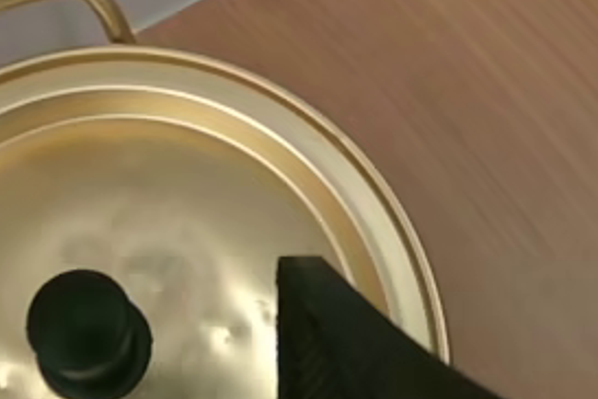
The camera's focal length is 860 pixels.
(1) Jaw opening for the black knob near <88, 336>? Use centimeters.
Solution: 2.6 centimeters.
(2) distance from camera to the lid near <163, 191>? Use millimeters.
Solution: 232 millimeters.
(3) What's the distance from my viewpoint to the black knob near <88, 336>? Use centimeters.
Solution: 19.2 centimeters.
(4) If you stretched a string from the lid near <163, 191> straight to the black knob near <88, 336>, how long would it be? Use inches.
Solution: 2.0 inches.
